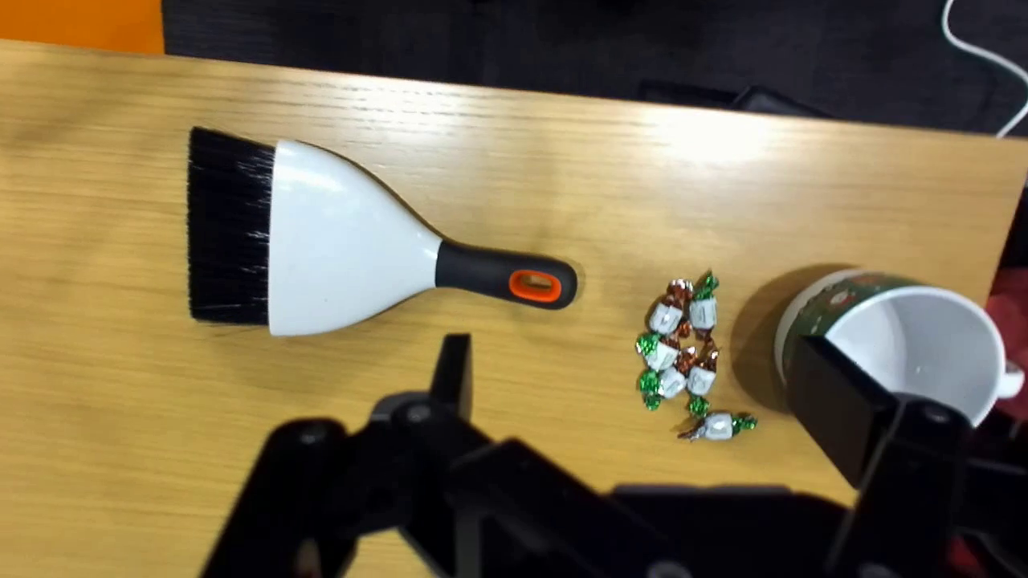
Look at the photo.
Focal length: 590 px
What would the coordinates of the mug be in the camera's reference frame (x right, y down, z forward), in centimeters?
(28.4, 3.2, 41.8)

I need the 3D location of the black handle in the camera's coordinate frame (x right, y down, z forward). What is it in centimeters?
(0.8, -0.8, 42.0)

